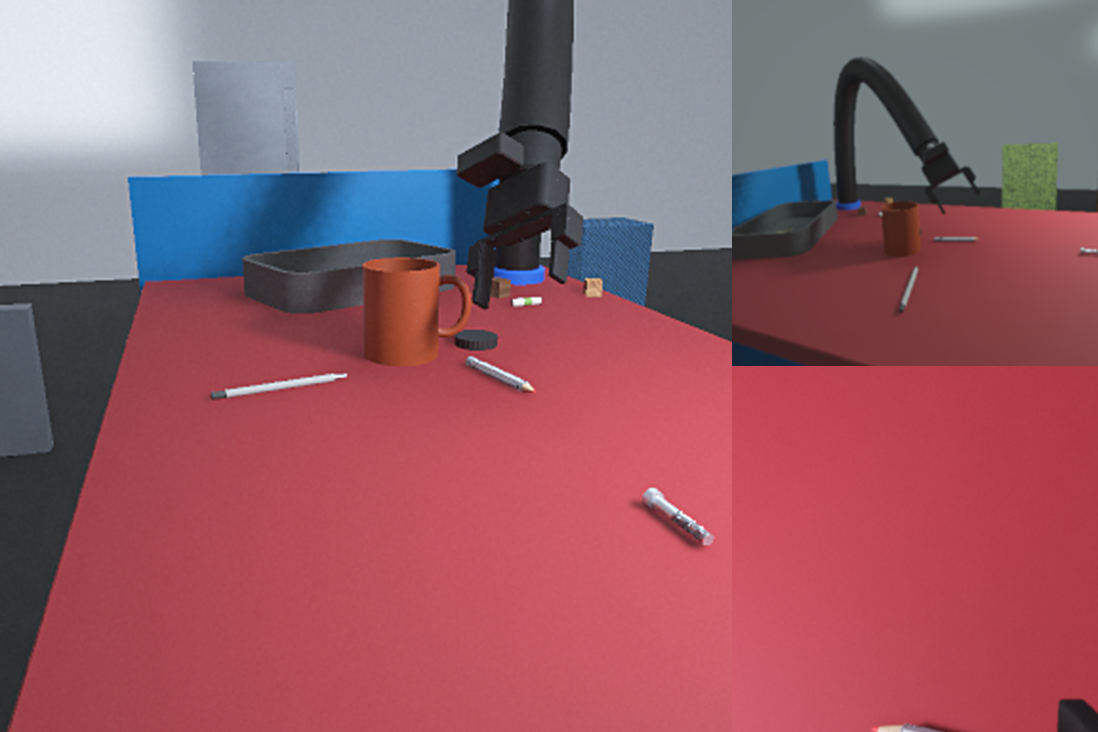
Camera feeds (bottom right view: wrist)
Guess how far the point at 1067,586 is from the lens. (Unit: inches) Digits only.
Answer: 8.0
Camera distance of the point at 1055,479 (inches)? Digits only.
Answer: 8.9
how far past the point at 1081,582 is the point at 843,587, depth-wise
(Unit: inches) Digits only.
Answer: 1.5
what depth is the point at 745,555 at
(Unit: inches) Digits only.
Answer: 10.7
